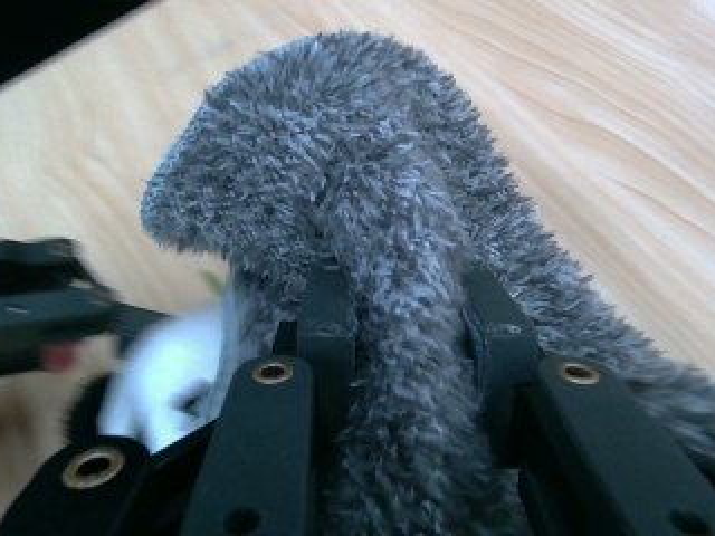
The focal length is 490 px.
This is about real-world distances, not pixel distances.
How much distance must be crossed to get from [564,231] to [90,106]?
0.287 metres

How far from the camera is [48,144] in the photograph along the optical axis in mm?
295

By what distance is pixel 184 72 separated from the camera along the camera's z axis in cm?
30.2

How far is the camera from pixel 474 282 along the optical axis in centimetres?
9.0

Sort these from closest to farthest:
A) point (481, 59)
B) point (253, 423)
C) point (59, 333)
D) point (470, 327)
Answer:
point (253, 423) → point (470, 327) → point (59, 333) → point (481, 59)

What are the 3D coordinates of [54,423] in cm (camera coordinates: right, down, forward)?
(-13.8, 7.1, 22.0)

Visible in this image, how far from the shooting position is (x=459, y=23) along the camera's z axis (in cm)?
28.4

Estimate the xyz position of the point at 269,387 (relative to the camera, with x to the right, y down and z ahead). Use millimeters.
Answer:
(-12, 16, 67)

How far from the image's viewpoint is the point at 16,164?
292mm

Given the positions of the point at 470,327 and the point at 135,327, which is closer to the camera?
the point at 470,327

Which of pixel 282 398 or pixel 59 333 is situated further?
pixel 59 333

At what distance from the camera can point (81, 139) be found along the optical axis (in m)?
0.292

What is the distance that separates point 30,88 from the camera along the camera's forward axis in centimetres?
31.9

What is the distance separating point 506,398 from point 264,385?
0.123 ft

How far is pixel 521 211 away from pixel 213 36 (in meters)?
0.264

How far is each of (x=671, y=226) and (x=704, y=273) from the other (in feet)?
0.080

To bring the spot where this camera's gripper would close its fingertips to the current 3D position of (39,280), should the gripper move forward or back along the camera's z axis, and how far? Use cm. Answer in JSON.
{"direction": "forward", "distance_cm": 4.7}

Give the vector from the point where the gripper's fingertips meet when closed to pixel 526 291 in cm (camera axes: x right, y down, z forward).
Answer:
(3.1, -0.1, 0.1)

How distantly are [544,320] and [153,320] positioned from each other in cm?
13.3

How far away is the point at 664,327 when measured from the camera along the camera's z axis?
197 millimetres

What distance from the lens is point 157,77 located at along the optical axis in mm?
304

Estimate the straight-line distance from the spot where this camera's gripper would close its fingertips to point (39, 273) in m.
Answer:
0.122

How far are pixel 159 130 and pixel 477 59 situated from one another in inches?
7.37

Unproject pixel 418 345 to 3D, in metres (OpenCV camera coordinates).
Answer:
(0.010, 0.012, 0.077)

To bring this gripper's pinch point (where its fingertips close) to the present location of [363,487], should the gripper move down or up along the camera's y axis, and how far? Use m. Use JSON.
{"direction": "down", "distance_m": 0.026}

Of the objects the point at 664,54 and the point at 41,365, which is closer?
the point at 41,365

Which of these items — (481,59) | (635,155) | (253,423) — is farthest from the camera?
(481,59)
